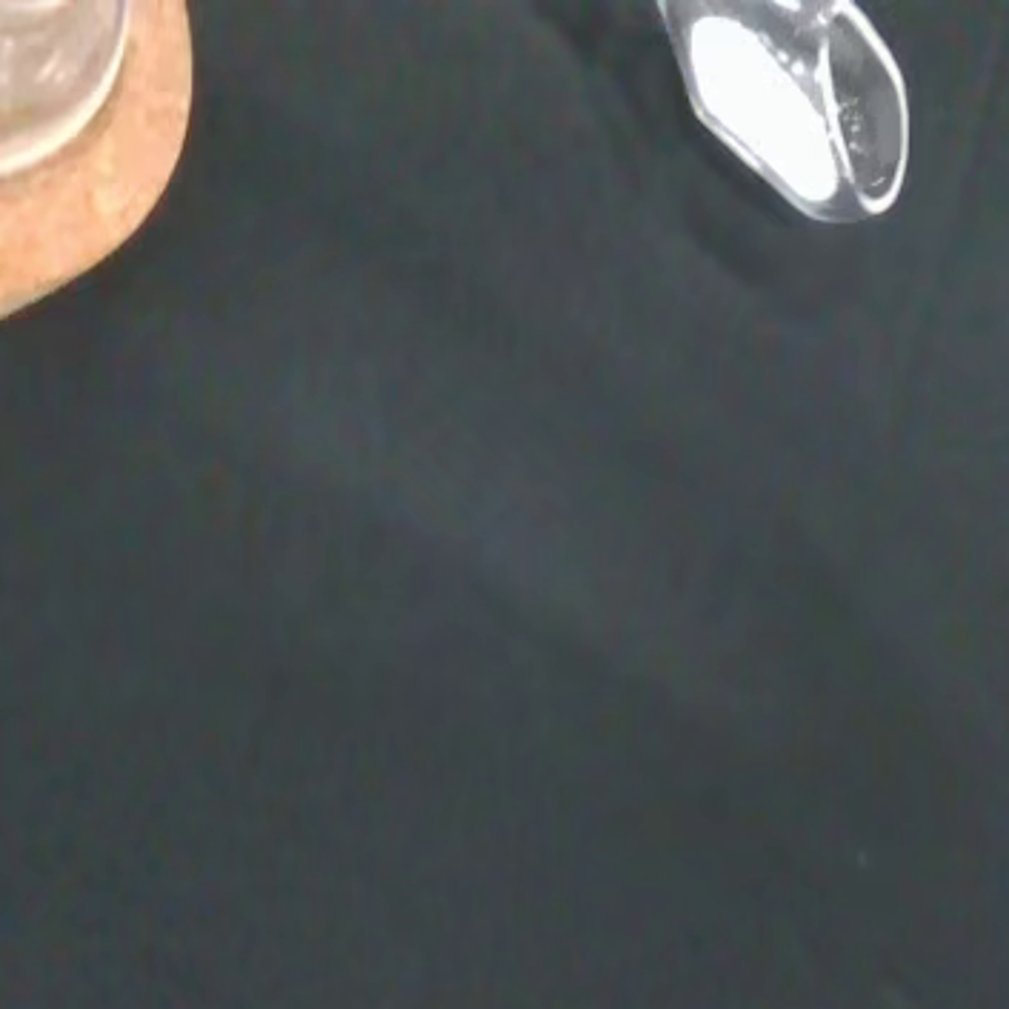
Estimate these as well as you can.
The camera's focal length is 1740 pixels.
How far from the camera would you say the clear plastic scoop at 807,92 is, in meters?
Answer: 0.355
